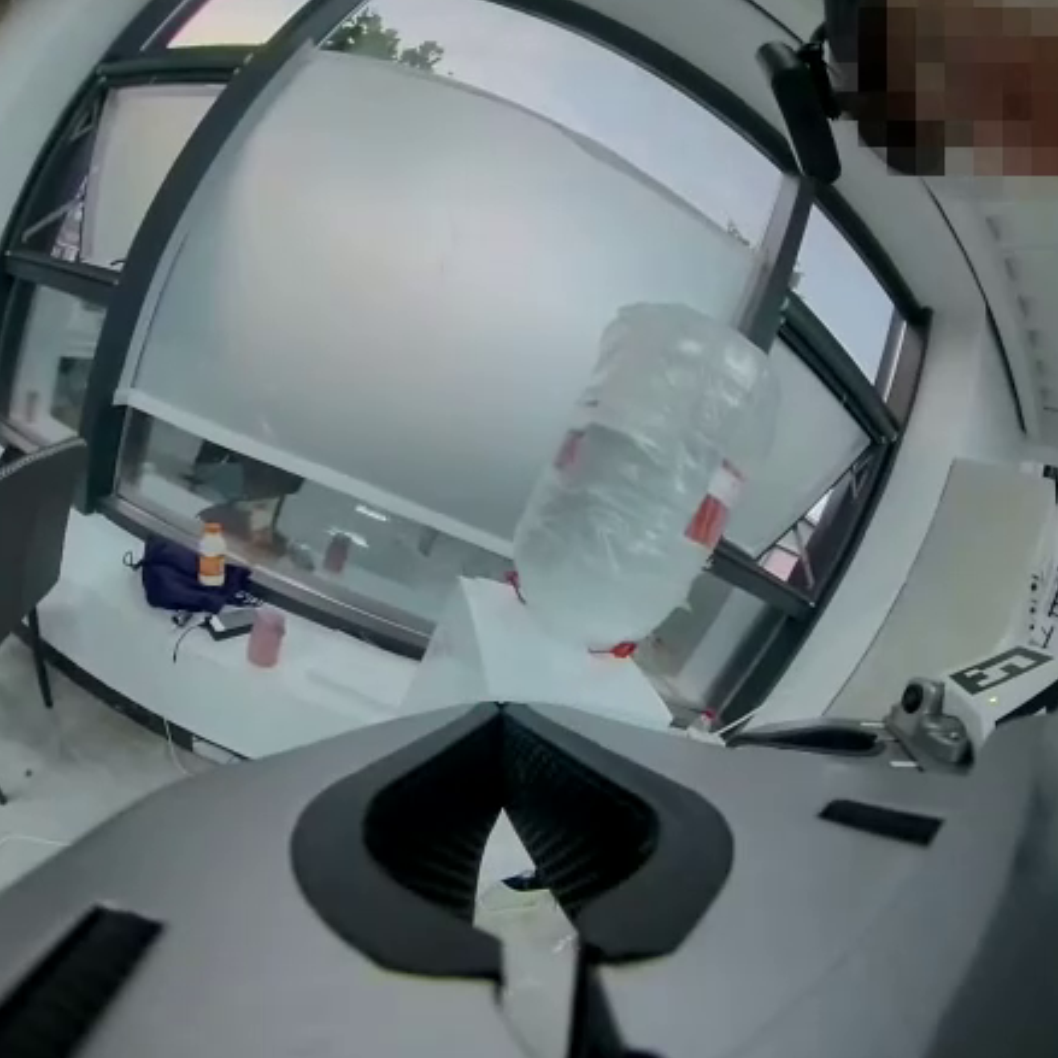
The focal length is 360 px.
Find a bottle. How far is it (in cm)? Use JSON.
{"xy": [647, 473], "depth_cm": 38.8}
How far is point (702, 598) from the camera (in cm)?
140.3
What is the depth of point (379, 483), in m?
0.972
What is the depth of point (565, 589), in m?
0.442
